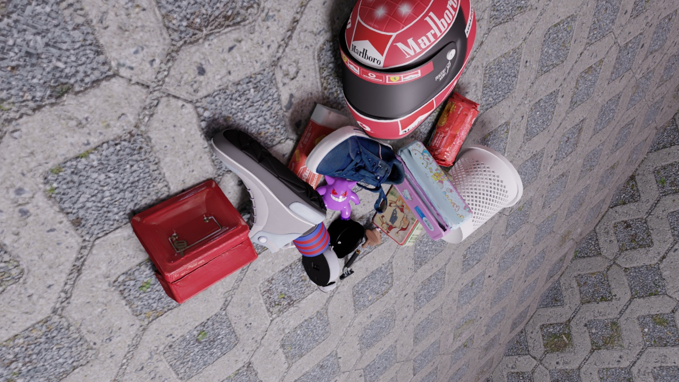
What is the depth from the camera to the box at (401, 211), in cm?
117.2
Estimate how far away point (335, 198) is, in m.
1.001
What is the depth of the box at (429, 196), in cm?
109.3
